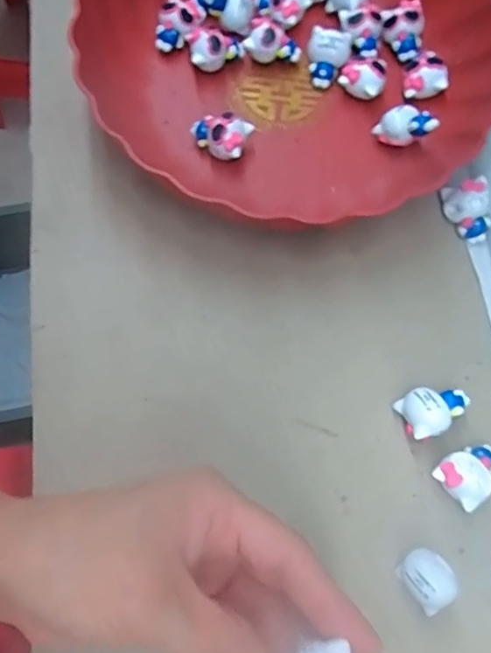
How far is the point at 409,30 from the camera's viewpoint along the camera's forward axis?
39.3 centimetres

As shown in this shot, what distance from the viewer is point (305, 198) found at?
361mm

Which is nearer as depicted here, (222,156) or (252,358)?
(252,358)

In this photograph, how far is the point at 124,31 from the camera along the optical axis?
0.372 metres

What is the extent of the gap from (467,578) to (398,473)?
58 millimetres

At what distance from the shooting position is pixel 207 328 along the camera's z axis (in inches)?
12.90

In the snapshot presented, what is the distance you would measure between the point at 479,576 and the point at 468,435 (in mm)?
68

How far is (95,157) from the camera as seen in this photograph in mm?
355

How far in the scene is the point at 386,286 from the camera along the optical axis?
34.6 centimetres

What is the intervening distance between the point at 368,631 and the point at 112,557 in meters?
0.090

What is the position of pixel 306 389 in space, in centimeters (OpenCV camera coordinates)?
(3.3, 3.4, 31.7)

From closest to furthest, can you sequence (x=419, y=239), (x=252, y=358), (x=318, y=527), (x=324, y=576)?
(x=324, y=576)
(x=318, y=527)
(x=252, y=358)
(x=419, y=239)

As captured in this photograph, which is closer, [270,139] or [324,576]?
[324,576]

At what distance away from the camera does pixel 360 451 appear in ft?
1.003

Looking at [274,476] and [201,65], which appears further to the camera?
[201,65]

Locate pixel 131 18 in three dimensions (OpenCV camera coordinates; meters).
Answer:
(-0.071, -0.191, 0.379)

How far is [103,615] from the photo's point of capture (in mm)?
186

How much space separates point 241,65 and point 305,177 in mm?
94

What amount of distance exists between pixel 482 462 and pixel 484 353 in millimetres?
66

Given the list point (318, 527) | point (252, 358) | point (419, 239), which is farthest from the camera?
point (419, 239)

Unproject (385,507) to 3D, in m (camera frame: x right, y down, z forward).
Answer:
(0.070, 0.090, 0.295)

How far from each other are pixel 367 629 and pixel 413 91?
314 millimetres

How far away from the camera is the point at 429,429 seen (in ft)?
0.965
